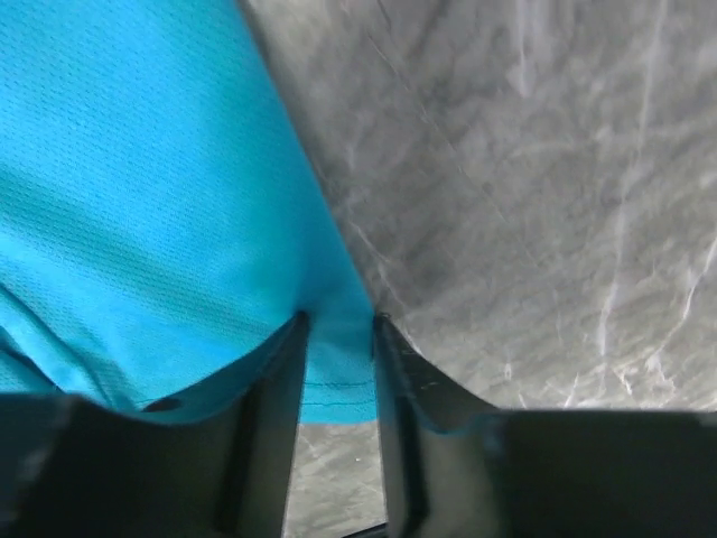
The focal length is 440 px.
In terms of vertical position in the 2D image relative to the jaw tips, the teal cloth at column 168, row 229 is further up.
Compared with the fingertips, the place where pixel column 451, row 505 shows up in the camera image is lower.
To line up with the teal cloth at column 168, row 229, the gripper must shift left.
